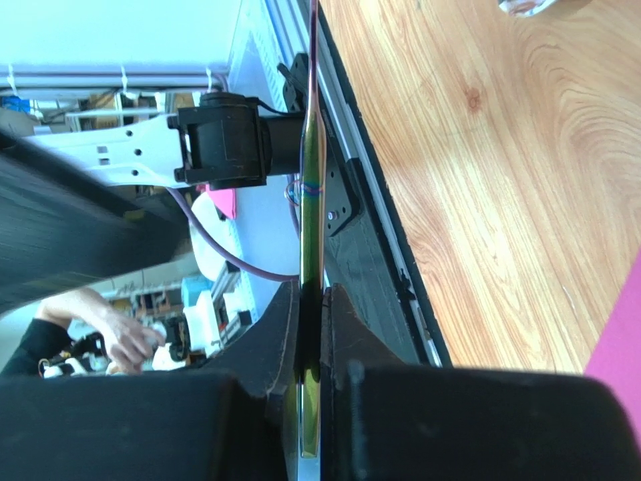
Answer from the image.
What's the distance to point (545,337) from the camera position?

10.0 inches.

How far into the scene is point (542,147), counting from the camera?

Approximately 9.3 inches.

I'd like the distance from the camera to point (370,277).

That's 16.5 inches.

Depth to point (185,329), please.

Around 44.9 inches.

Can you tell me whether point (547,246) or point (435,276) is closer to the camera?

Point (547,246), by the look of it.

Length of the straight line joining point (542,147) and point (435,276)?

Around 5.1 inches.

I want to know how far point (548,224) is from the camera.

9.5 inches, roughly.

